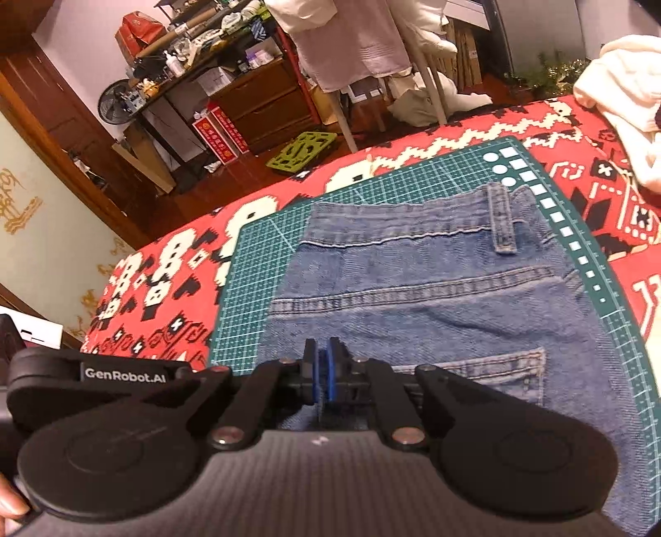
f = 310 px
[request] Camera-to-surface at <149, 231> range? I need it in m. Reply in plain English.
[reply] The picture puts the surface at <149, 231> at a depth of 1.87 meters.
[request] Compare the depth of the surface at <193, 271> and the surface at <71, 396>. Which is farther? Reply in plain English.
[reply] Of the two, the surface at <193, 271> and the surface at <71, 396>, the farther is the surface at <193, 271>.
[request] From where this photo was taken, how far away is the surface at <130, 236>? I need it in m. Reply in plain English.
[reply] The distance from the camera to the surface at <130, 236> is 1.48 meters.
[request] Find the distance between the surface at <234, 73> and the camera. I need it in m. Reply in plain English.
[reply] The camera sees the surface at <234, 73> at a depth of 1.41 meters.
